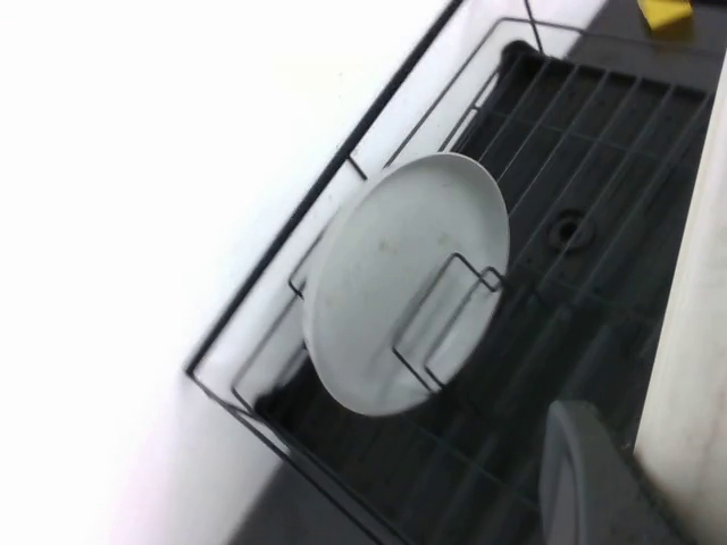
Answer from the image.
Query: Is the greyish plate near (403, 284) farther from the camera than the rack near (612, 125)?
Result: no
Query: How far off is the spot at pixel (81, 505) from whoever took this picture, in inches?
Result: 19.0 in
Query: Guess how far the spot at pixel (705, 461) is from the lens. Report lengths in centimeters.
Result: 9.5 cm
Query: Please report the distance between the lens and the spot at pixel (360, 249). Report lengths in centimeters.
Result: 43.1 cm
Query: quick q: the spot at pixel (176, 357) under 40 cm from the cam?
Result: no
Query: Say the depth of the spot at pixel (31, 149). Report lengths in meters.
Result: 0.366 m
